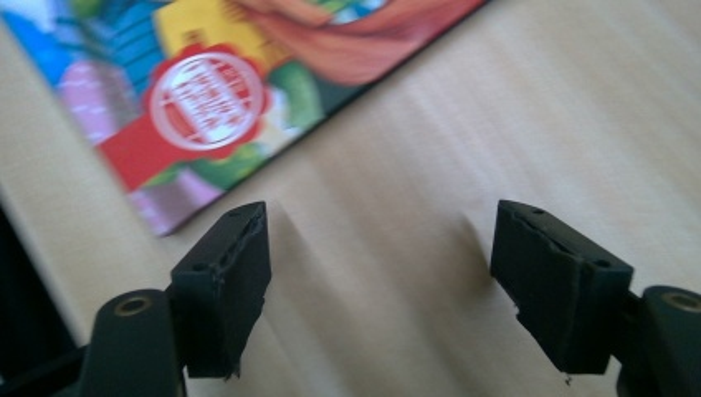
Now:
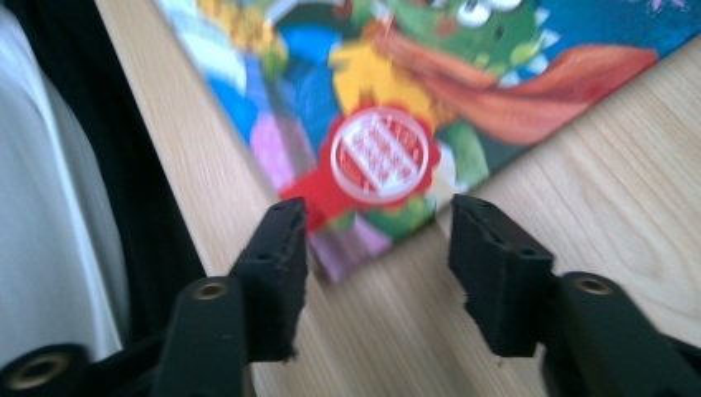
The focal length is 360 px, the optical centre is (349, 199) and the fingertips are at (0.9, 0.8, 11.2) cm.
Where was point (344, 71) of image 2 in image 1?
[168, 5]
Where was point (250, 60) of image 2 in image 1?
[60, 0]
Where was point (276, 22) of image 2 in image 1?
out of view
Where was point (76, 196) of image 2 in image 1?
out of view
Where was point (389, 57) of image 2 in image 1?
out of view
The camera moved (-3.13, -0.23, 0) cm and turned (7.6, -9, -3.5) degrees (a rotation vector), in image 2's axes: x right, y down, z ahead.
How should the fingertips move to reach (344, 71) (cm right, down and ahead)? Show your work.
Same point in image 1: (168, 5)
Lens distortion: small
Corrected for the turn = (168, 5) rotated by (-7.6, 9, 3.5) degrees = (251, 64)
Shift in x = 251 - 344 = -93 px
Pixels from centre = 251 - 349 = -98 px
Depth = (focal length × move right - pixels from centre × move ahead) / shift = (360 × (-3.13) - (-98) × 0) / (-93) = (-1126.8 - 0) / (-93) = -1126.8 / (-93) = 12.1 cm
Right of the camera = (x - centre x) × depth / focal length = (344 - 349) × 12.1 / 360 = -0.2 cm
Down from the camera = (y - centre y) × depth / focal length = (71 - 199) × 12.1 / 360 = -4.3 cm
Offset = (right, down, depth) - fingertips = (-0.2, -4.3, 12.1) - (0.9, 0.8, 11.2) = (-1.1, -5.1, 0.9) cm
Between the fingers? no
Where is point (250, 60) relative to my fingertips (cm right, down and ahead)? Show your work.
Same point in image 1: (60, 0)
Lens distortion: small
Corrected for the turn = (60, 0) rotated by (-7.6, 9, 3.5) degrees = (165, 61)
Shift in x = 165 - 250 = -85 px
Pixels from centre = 165 - 349 = -184 px
Depth = (focal length × move right - pixels from centre × move ahead) / shift = (360 × (-3.13) - (-184) × 0) / (-85) = (-1126.8 - 0) / (-85) = -1126.8 / (-85) = 13.3 cm
Right of the camera = (x - centre x) × depth / focal length = (250 - 349) × 13.3 / 360 = -3.7 cm
Down from the camera = (y - centre y) × depth / focal length = (60 - 199) × 13.3 / 360 = -5.1 cm
Offset = (right, down, depth) - fingertips = (-3.7, -5.1, 13.3) - (0.9, 0.8, 11.2) = (-4.6, -5.9, 2.1) cm
Between the fingers? no
